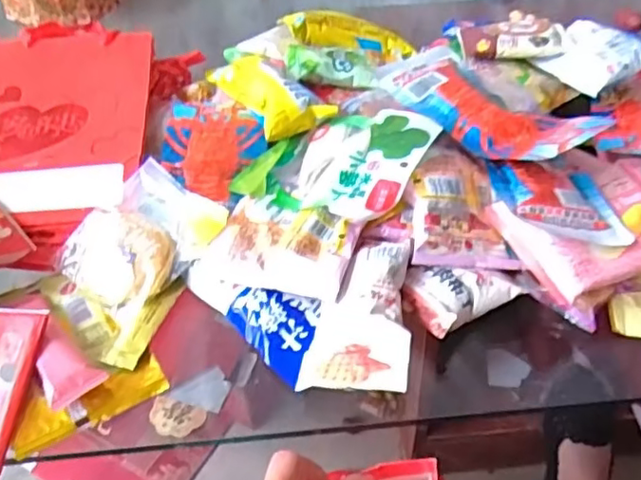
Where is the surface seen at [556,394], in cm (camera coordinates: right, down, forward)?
(30.3, 19.8, 77.7)

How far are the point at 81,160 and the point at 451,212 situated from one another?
33.9cm

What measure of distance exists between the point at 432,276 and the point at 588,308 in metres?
0.12

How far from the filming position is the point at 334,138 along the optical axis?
545 millimetres

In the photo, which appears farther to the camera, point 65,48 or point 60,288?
point 65,48

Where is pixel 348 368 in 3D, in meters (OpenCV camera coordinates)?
(0.019, 0.087, 0.413)

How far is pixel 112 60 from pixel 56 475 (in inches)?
23.61

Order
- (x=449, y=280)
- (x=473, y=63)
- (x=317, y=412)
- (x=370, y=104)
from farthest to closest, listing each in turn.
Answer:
(x=317, y=412) > (x=473, y=63) > (x=370, y=104) > (x=449, y=280)

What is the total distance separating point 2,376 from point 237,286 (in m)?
0.17

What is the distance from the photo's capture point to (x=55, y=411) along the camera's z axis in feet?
1.37

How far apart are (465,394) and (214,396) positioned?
0.34 meters

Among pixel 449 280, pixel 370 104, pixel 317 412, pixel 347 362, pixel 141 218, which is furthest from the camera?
pixel 317 412

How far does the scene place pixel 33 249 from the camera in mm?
513

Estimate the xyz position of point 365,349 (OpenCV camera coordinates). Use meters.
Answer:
(0.031, 0.076, 0.422)

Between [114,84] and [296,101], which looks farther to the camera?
[114,84]

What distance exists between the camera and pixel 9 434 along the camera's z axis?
416mm

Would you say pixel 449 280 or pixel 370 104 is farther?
pixel 370 104

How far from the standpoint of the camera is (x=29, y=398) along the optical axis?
16.78 inches

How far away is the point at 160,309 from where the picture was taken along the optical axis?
0.48 metres

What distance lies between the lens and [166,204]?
529 mm

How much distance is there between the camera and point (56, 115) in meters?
0.62

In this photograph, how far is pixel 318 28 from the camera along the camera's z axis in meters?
0.68

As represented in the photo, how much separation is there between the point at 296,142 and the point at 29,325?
0.896 ft
